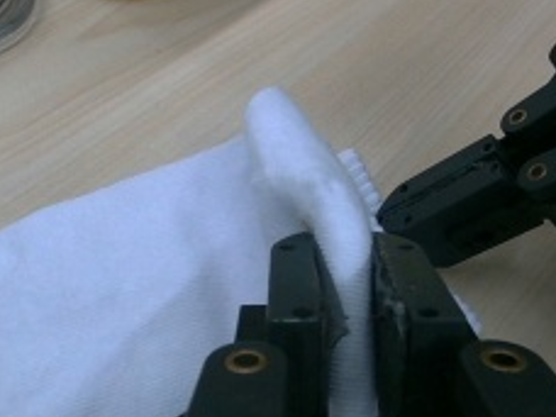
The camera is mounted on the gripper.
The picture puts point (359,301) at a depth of nine centimetres.
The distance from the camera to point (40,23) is twenty centimetres.
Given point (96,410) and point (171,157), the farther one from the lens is point (171,157).
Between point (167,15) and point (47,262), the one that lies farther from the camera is point (167,15).
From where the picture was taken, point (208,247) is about twelve centimetres away.
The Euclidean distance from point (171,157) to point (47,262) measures seven centimetres.
